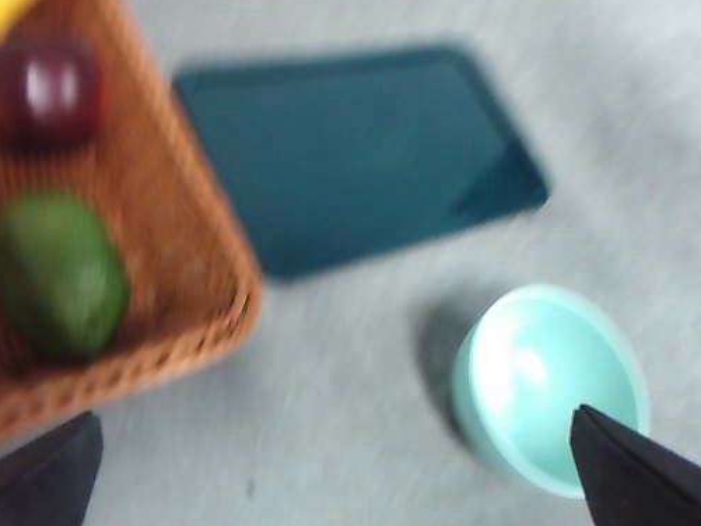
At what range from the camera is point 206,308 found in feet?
1.025

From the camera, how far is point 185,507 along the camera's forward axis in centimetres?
31.0

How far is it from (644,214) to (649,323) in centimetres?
10.5

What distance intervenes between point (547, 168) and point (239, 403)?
1.070ft

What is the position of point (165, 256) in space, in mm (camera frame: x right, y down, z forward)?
(-98, -3, 334)

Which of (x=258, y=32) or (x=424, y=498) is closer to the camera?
(x=424, y=498)

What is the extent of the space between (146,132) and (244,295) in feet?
0.348

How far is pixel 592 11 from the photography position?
657 millimetres

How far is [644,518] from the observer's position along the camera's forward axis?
9.7 centimetres

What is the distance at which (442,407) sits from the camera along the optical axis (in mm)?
394

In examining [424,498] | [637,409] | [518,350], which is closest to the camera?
[424,498]

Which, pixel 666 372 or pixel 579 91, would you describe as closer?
pixel 666 372

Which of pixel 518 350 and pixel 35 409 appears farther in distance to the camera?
pixel 518 350

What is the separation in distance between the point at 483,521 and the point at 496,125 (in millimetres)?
303

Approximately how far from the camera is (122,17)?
0.344 metres

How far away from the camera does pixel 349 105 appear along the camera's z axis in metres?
0.464

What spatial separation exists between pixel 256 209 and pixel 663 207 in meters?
0.375

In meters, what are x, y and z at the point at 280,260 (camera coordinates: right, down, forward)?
(-0.043, -0.001, 0.385)

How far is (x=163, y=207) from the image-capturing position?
13.08 inches

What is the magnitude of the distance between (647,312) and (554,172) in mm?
132

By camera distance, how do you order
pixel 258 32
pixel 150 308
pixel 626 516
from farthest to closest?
pixel 258 32 → pixel 150 308 → pixel 626 516

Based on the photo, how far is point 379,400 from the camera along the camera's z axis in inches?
14.84

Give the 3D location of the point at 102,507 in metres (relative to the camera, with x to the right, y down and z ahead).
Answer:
(-0.116, 0.115, 0.296)
